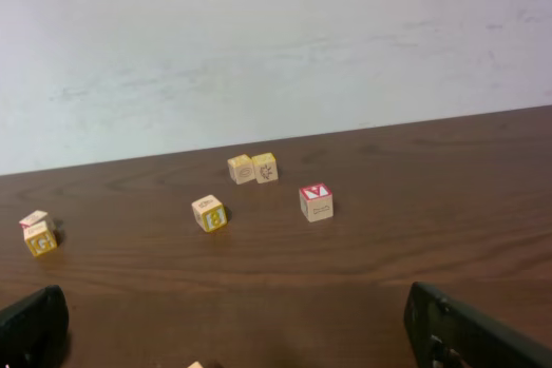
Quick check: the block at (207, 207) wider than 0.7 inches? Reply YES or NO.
YES.
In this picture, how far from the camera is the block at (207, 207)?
Approximately 410 millimeters.
